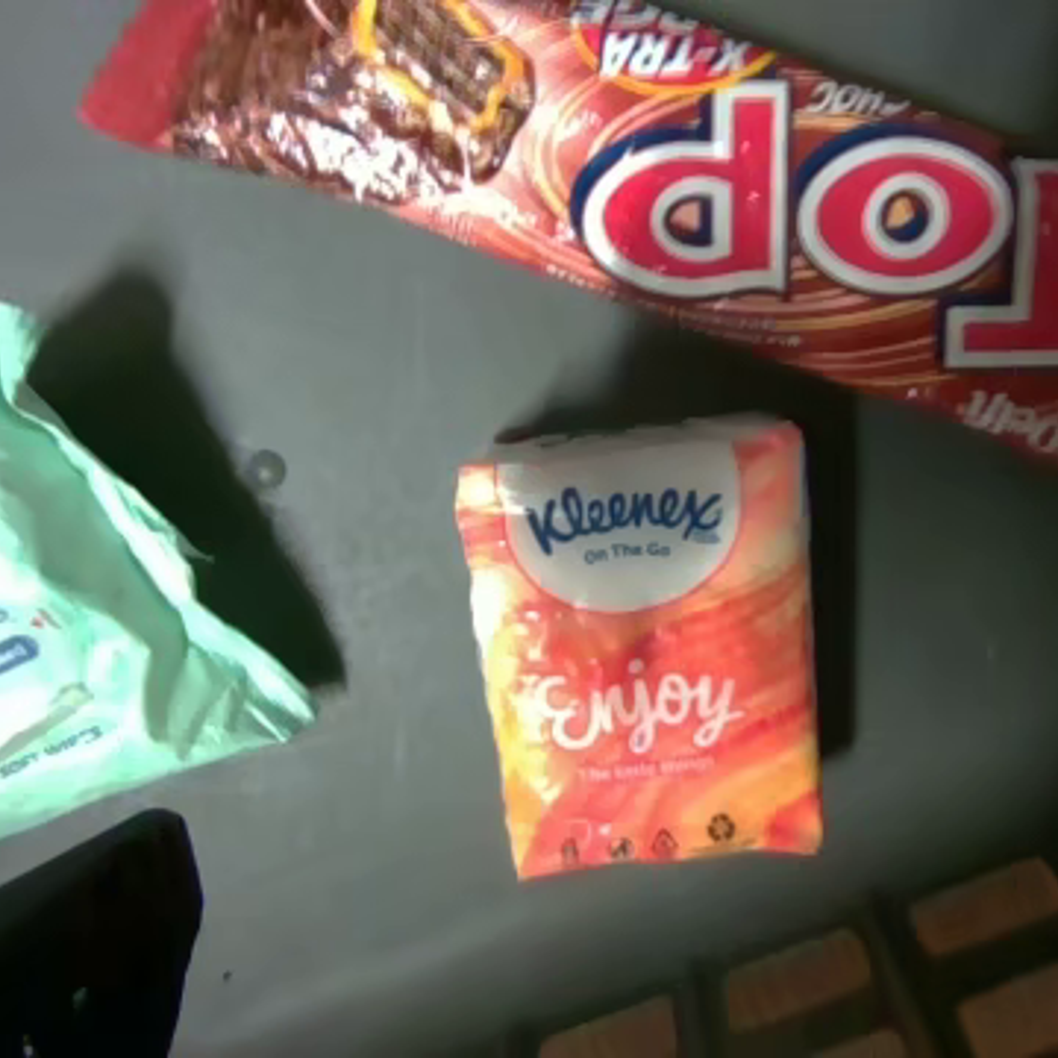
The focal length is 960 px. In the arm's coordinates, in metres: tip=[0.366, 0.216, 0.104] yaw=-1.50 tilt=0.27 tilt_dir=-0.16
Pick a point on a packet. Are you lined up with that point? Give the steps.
Packet: pixel (630, 533)
Where the gripper would land: (614, 682)
Offset right in the image: about 0.003 m
Offset up in the image: about 0.024 m
Image right, in the arm's axes = (cos(yaw), sin(yaw)) = (cos(-1.50), sin(-1.50)) = (0.071, -0.997)
Image up, in the arm's axes = (-sin(yaw), cos(yaw)) = (0.997, 0.071)
Move = offset right * image right + offset up * image up = 0.003 * (0.071, -0.997) + 0.024 * (0.997, 0.071) = (0.024, -0.001) m
Goal = tip + move = (0.366, 0.216) + (0.024, -0.001) = (0.390, 0.215) m
Distance to move = sqrt(0.024^2 + (-0.001)^2) = 0.024 m
Lined up (within 0.02 m)? 0.024 >= 0.02, so no
